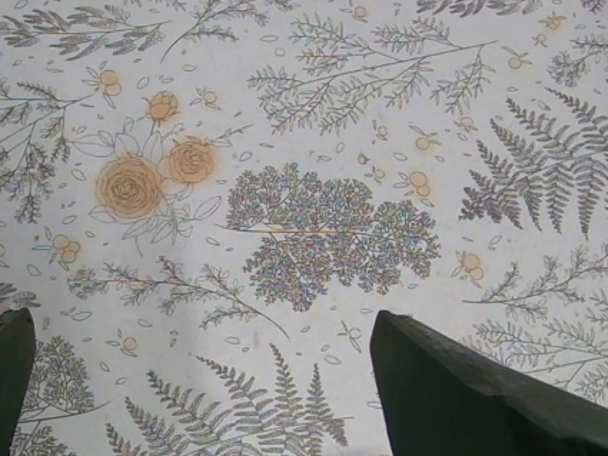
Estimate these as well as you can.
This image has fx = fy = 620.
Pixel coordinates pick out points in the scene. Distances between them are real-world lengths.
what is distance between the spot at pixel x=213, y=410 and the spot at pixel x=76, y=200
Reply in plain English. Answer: Around 14.7 cm.
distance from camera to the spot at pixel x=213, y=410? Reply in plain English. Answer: Roughly 34.2 cm from the viewpoint.
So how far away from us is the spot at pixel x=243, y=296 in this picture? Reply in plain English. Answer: That's 36.0 cm.
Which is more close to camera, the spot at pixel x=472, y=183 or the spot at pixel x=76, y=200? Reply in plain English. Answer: The spot at pixel x=76, y=200, I think.
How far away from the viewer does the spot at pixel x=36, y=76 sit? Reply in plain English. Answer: About 36.2 cm.
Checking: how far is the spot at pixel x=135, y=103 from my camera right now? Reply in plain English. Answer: The camera is 37.2 cm from the spot at pixel x=135, y=103.
